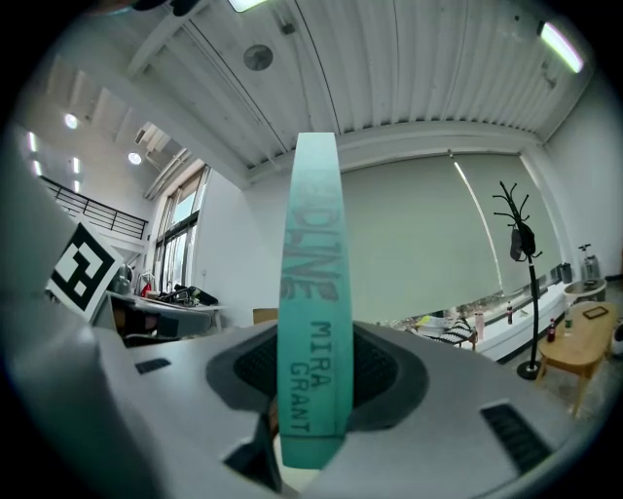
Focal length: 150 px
sensor-to-spot at [264, 198] distance: 1.84 metres.
the spot at [265, 319] vs the spot at [283, 212] closest: The spot at [265, 319].
straight-line distance the spot at [220, 303] to the spot at [265, 319]: 0.82 metres.
the spot at [252, 281] depth: 1.60 metres.
